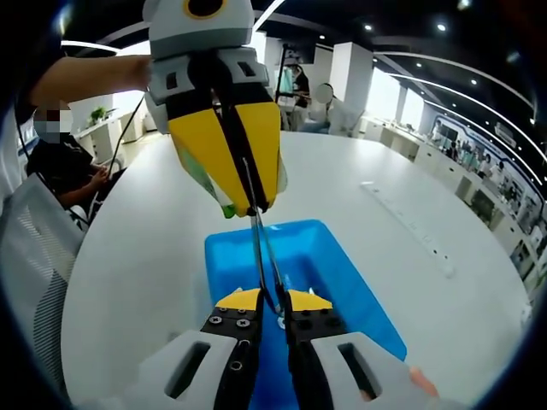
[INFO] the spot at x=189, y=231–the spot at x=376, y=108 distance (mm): 5028
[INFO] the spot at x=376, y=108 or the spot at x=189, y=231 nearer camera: spot at x=189, y=231
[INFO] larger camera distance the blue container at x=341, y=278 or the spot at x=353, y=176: spot at x=353, y=176
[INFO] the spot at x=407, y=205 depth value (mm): 349
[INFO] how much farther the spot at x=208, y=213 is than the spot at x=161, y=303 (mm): 119
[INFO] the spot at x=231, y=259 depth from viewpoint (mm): 175
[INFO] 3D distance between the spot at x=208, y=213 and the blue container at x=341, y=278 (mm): 200
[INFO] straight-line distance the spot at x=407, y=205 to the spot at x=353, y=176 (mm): 158
